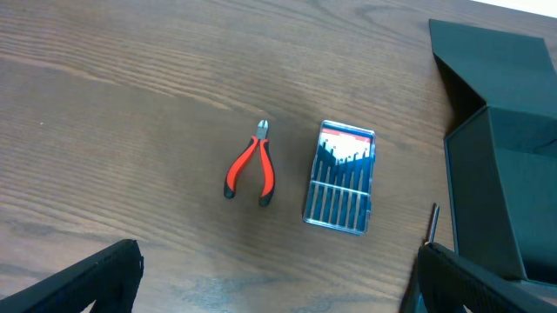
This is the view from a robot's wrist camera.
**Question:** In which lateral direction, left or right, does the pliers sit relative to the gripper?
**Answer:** left

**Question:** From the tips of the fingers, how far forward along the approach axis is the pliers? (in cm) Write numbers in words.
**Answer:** twenty-five centimetres

